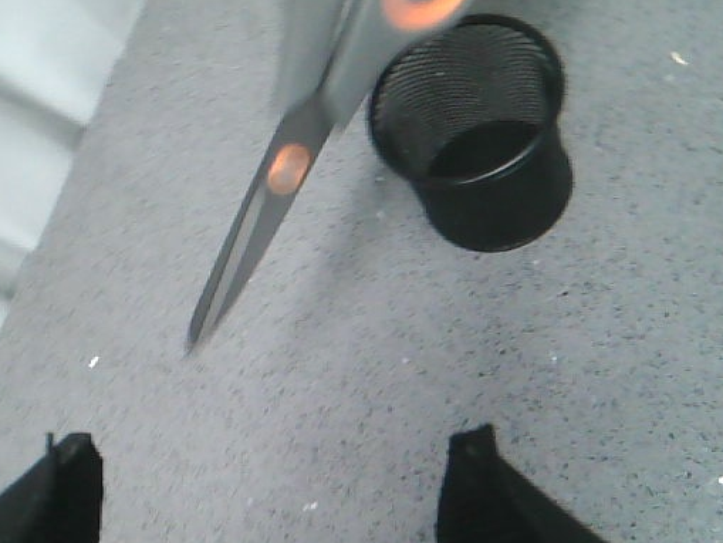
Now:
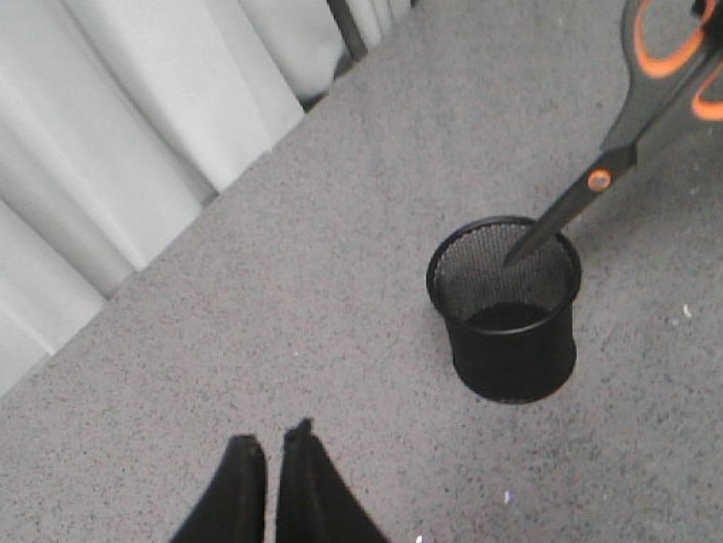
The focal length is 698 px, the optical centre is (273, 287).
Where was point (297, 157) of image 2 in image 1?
[159, 50]
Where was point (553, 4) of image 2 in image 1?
out of view
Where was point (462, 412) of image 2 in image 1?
[464, 279]
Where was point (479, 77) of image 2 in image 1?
out of view
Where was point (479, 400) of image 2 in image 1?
[478, 256]
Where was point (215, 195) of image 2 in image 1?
[81, 131]
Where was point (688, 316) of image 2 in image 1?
[683, 64]
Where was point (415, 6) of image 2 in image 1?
out of view
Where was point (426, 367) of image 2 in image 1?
[404, 241]
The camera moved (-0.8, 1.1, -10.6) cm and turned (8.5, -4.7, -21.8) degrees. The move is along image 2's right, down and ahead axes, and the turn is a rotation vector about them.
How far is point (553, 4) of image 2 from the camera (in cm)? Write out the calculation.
In image 1: out of view, so can't triangulate
Estimated depth ≈ 70.7 cm
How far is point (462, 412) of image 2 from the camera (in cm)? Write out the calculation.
In image 1: (464, 279)
Lens distortion: small
With the camera's turn undone = (464, 279) rotated by (-8.5, 4.7, 21.8) degrees = (498, 468)
Shift in y = 468 − 412 = 56 px
Pixels from centre = 468 − 287 = 181 px
Depth = (focal length × move down − pixels from centre × move ahead) / shift = (698 × 1.1 − 181 × (-10.6)) / 56 = (767.8 − (-1918.6)) / 56 = 2686.4 / 56 = 48.0 cm
